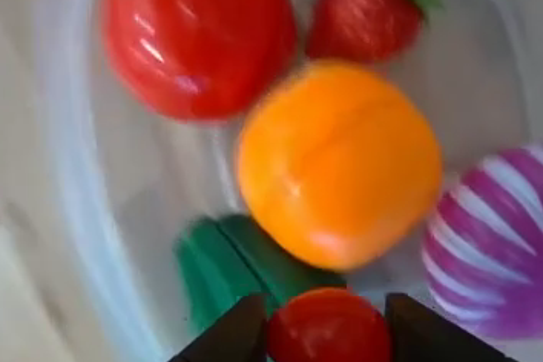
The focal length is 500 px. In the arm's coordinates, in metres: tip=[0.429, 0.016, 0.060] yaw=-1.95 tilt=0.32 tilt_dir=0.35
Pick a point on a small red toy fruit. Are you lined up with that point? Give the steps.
Small red toy fruit: at (329, 355)
Spot straight below the gripper: (334, 319)
Offset right in the image ≈ 0.001 m
Offset up in the image ≈ -0.001 m
Image right, in the arm's axes = (cos(yaw), sin(yaw)) = (cos(-1.95), sin(-1.95)) = (-0.370, -0.929)
Image up, in the arm's axes = (-sin(yaw), cos(yaw)) = (0.929, -0.370)
Move = offset right × image right + offset up × image up = 0.001 × (-0.370, -0.929) + (-0.001) × (0.929, -0.370) = (-0.001, -0.001) m
Goal = tip + move = (0.429, 0.016) + (-0.001, -0.001) = (0.428, 0.015) m
Length of the move = √((-0.001)² + (-0.001)²) = 0.001 m
Lined up (within 0.02 m)? 0.001 < 0.02, so yes
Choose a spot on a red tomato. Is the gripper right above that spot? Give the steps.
Red tomato: at (197, 29)
Spot straight below the gripper: (334, 319)
Offset right in the image ≈ -0.039 m
Offset up in the image ≈ 0.070 m
Image right, in the arm's axes = (cos(yaw), sin(yaw)) = (cos(-1.95), sin(-1.95)) = (-0.370, -0.929)
Image up, in the arm's axes = (-sin(yaw), cos(yaw)) = (0.929, -0.370)
Move = offset right × image right + offset up × image up = -0.039 × (-0.370, -0.929) + 0.070 × (0.929, -0.370) = (0.079, 0.010) m
Goal = tip + move = (0.429, 0.016) + (0.079, 0.010) = (0.508, 0.026) m
Length of the move = √(0.079² + 0.010²) = 0.080 m
Lined up (within 0.02 m)? 0.080 ≥ 0.02, so no
